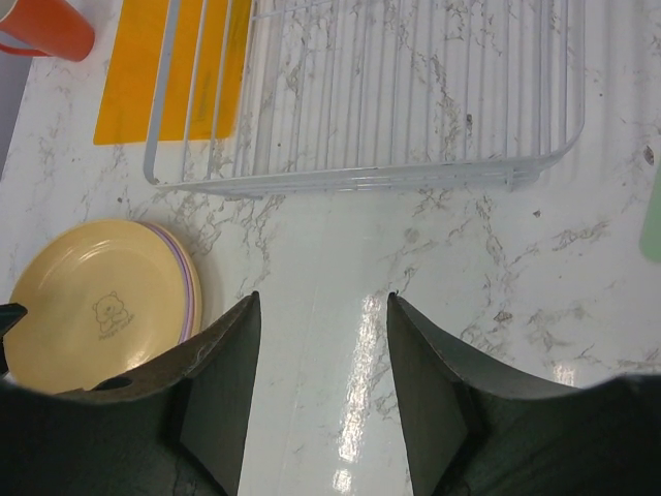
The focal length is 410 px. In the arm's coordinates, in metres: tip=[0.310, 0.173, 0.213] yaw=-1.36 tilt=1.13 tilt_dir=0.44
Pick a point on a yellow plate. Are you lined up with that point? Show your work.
Yellow plate: at (101, 293)
Where the gripper would land, going straight down: (430, 321)
Offset right in the image ≈ -0.350 m
Offset up in the image ≈ 0.036 m
Image right, in the arm's axes = (cos(yaw), sin(yaw)) = (cos(-1.36), sin(-1.36)) = (0.209, -0.978)
Image up, in the arm's axes = (-sin(yaw), cos(yaw)) = (0.978, 0.209)
Move = offset right × image right + offset up × image up = -0.350 × (0.209, -0.978) + 0.036 × (0.978, 0.209) = (-0.038, 0.350) m
Goal = tip + move = (0.310, 0.173) + (-0.038, 0.350) = (0.272, 0.523) m
Length of the move = √((-0.038)² + 0.350²) = 0.352 m
Lined up (within 0.02 m)? 0.352 ≥ 0.02, so no
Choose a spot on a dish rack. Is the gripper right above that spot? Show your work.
Dish rack: at (368, 93)
Where the gripper would land, going straight down: (430, 321)
Offset right in the image ≈ -0.044 m
Offset up in the image ≈ 0.213 m
Image right, in the arm's axes = (cos(yaw), sin(yaw)) = (cos(-1.36), sin(-1.36)) = (0.209, -0.978)
Image up, in the arm's axes = (-sin(yaw), cos(yaw)) = (0.978, 0.209)
Move = offset right × image right + offset up × image up = -0.044 × (0.209, -0.978) + 0.213 × (0.978, 0.209) = (0.199, 0.088) m
Goal = tip + move = (0.310, 0.173) + (0.199, 0.088) = (0.509, 0.261) m
Length of the move = √(0.199² + 0.088²) = 0.218 m
Lined up (within 0.02 m)? 0.218 ≥ 0.02, so no
